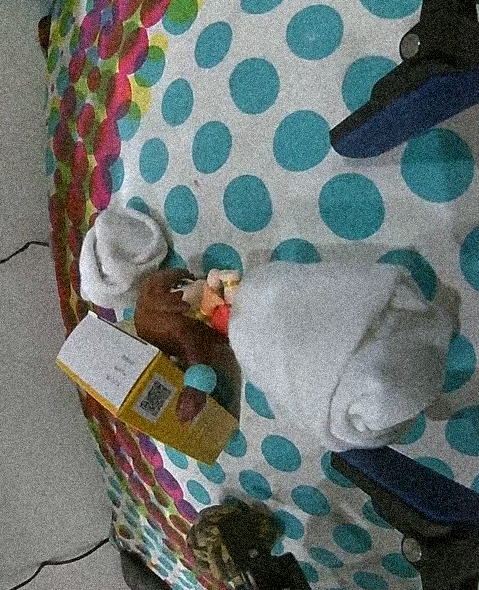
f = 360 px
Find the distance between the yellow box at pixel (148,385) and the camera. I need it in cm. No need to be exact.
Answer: about 13 cm
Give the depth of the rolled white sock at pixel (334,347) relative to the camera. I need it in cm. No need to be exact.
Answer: about 9 cm
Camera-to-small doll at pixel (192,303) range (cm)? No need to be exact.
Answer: about 14 cm
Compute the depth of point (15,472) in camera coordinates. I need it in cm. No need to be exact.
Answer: about 28 cm
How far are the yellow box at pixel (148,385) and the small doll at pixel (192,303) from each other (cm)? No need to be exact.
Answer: about 4 cm
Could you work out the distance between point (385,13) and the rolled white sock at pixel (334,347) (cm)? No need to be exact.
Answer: about 11 cm
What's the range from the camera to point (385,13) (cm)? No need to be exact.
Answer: about 9 cm
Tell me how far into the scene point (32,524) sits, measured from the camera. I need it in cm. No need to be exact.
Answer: about 30 cm
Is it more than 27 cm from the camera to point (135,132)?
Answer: no
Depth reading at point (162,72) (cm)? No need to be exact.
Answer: about 16 cm
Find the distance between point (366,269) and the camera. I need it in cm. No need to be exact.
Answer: about 10 cm
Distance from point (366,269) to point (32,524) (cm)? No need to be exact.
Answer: about 43 cm
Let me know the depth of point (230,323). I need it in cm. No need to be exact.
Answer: about 11 cm
